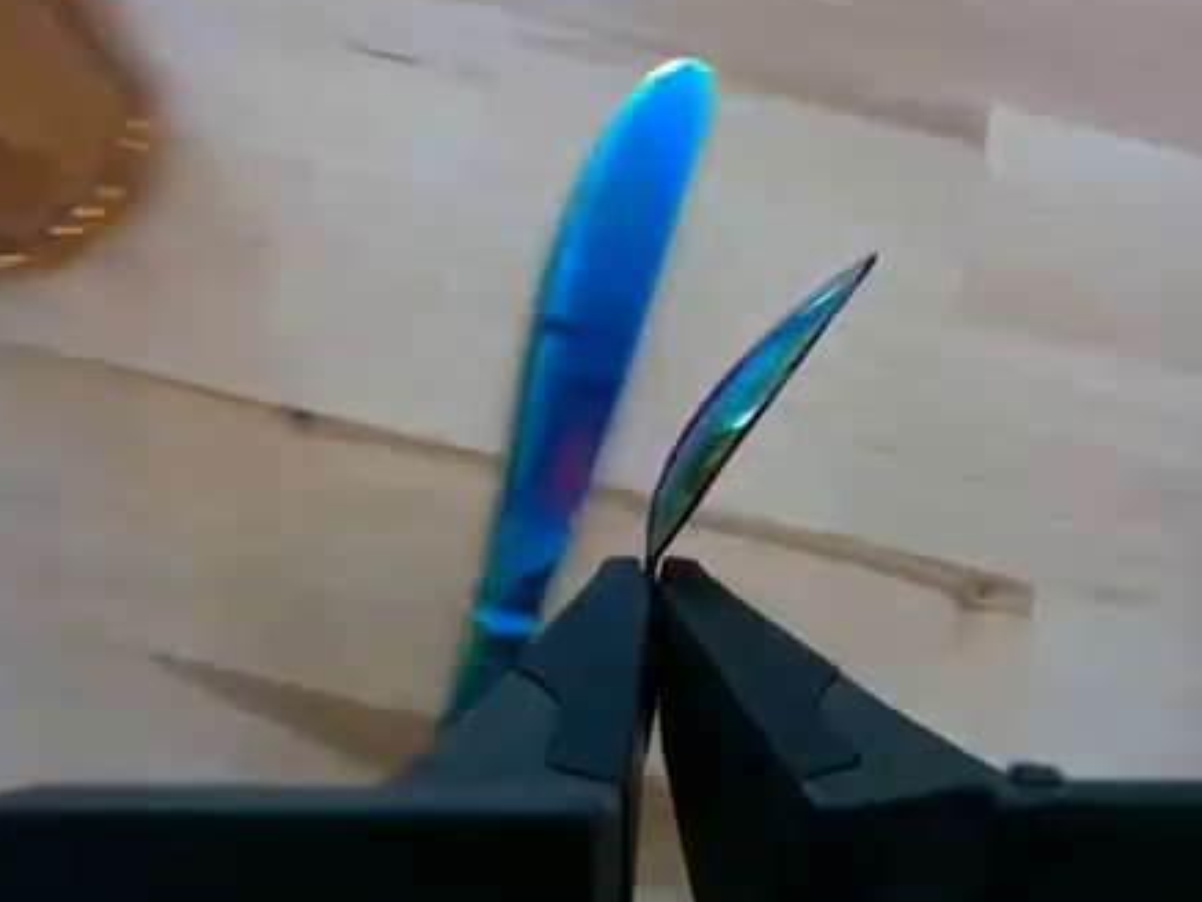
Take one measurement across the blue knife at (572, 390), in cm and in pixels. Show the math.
Actual size ≈ 1.8 cm
Edge pixels: (522, 374), (614, 404)
Size in pixels = √((614 - 522)² + (404 - 374)²) = 97 px
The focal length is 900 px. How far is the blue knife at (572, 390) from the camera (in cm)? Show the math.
Distance = focal length × actual size / size in pixels = 900 × 1.8 / 97 = 16.7 cm
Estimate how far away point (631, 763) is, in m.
0.063
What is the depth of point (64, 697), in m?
0.149
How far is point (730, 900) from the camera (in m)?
0.073
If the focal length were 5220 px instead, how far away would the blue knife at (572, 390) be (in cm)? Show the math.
Distance = focal length × actual size / size in pixels = 5220 × 1.8 / 97 = 96.9 cm
